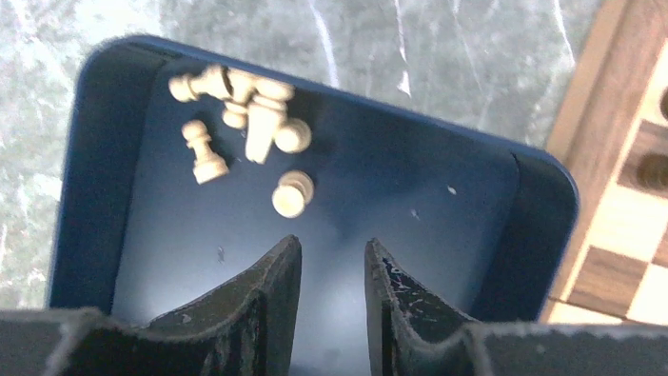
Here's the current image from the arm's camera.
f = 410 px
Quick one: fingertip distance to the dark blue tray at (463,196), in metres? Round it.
0.09 metres
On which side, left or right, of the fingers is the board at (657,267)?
right
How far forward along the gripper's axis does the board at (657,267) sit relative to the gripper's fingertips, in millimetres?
13 millimetres
